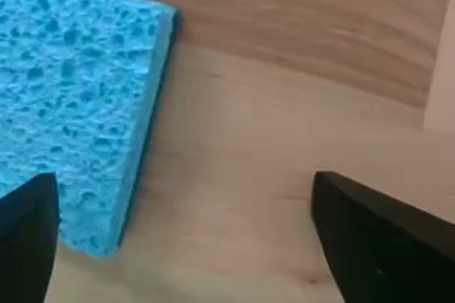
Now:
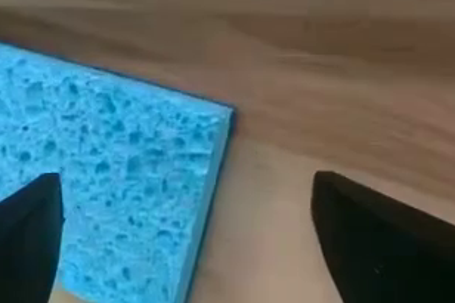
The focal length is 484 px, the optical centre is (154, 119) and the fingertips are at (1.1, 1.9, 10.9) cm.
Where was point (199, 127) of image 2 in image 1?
[139, 21]
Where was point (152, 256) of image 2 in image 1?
[89, 168]
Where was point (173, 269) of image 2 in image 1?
[112, 181]
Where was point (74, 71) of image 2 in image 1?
out of view
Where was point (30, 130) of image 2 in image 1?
out of view
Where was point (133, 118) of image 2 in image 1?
[68, 16]
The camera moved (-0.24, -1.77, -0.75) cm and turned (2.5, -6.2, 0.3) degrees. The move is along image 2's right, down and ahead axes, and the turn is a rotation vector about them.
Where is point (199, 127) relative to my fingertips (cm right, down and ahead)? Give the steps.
Match in image 1: (139, 21)
Lens distortion: small
With the camera's turn undone = (139, 21) rotated by (-2.5, 6.2, -0.3) degrees = (191, 43)
Disparity in y = 43 - 127 = -84 px
Pixels from centre = 43 - 119 = -76 px
Depth = (focal length * move down - pixels from centre * move ahead) / disparity = (484 * (-1.77) - (-76) * (-0.75)) / (-84) = (-856.68 - 57) / (-84) = -913.68 / (-84) = 10.9 cm
Right of the camera = (x - centre x) * depth / focal length = (199 - 154) * 10.9 / 484 = 1.0 cm
Down from the camera = (y - centre y) * depth / focal length = (127 - 119) * 10.9 / 484 = 0.2 cm
From the fingertips = (right, down, depth) - fingertips = (1.0, 0.2, 10.9) - (1.1, 1.9, 10.9) = (-0.1, -1.7, 0.0) cm
Between the fingers? maybe
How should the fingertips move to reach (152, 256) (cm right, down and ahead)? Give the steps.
Match in image 1: (89, 168)
Lens distortion: small
With the camera's turn undone = (89, 168) rotated by (-2.5, 6.2, -0.3) degrees = (142, 189)
Disparity in y = 189 - 256 = -67 px
Pixels from centre = 189 - 119 = 70 px
Depth = (focal length * move down - pixels from centre * move ahead) / disparity = (484 * (-1.77) - 70 * (-0.75)) / (-67) = (-856.68 - (-52.5)) / (-67) = -804.18 / (-67) = 12.0 cm
Right of the camera = (x - centre x) * depth / focal length = (152 - 154) * 12.0 / 484 = 0.0 cm
Down from the camera = (y - centre y) * depth / focal length = (256 - 119) * 12.0 / 484 = 3.4 cm
From the fingertips = (right, down, depth) - fingertips = (0.0, 3.4, 12.0) - (1.1, 1.9, 10.9) = (-1.1, 1.5, 1.1) cm
Between the fingers? no
